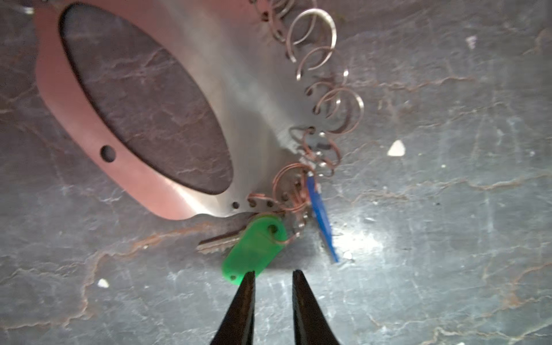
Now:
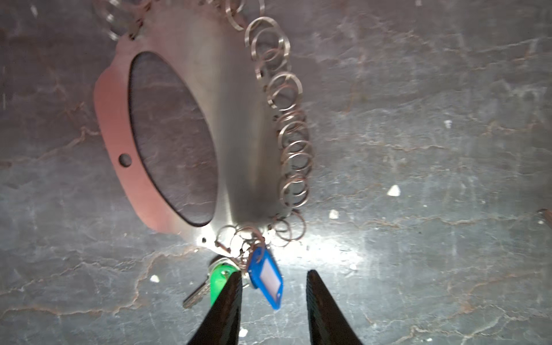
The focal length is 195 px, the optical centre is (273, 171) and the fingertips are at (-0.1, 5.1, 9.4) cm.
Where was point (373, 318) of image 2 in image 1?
[381, 319]
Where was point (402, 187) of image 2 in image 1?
[407, 142]
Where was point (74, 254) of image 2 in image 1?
[9, 260]
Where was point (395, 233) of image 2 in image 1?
[402, 206]
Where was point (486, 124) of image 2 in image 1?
[531, 35]
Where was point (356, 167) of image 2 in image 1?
[340, 120]
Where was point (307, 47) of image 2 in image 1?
out of view
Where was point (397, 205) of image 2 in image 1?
[403, 168]
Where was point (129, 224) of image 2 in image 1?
[63, 220]
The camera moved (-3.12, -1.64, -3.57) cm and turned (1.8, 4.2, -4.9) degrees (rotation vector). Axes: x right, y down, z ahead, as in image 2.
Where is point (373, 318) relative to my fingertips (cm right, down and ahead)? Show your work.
Match in image 1: (381, 319)
Lens distortion: small
With the camera's turn undone = (381, 319) rotated by (-1.8, -4.2, 4.9) degrees = (353, 332)
Disparity in x = 353 - 373 = -20 px
Pixels from centre = 353 - 273 = 80 px
Depth = (focal length * move right - pixels from centre * move ahead) / disparity = (195 * (-3.12) - 80 * (-3.57)) / (-20) = (-608.4 - (-285.6)) / (-20) = -322.8 / (-20) = 16.1 cm
Right of the camera: about 8.3 cm
Down from the camera: about 11.4 cm
From the fingertips = (right, down, depth) - fingertips = (8.3, 11.4, 16.1) - (-0.1, 5.1, 9.4) = (8.4, 6.3, 6.7) cm
If I closed now, would that point be between the fingertips? no
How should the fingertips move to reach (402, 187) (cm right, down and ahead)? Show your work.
Match in image 1: (407, 142)
Lens distortion: small, but non-square pixels can throw off triangulation
Depth by eye: about 14.7 cm
Right of the camera = (x - centre x) * depth / focal length = (402 - 273) * 14.7 / 195 = 9.7 cm
Down from the camera = (y - centre y) * depth / focal length = (187 - 171) * 14.7 / 195 = 1.2 cm
From the fingertips = (right, down, depth) - fingertips = (9.7, 1.2, 14.7) - (-0.1, 5.1, 9.4) = (9.8, -3.9, 5.3) cm
If I closed now, would that point be between the fingertips? no
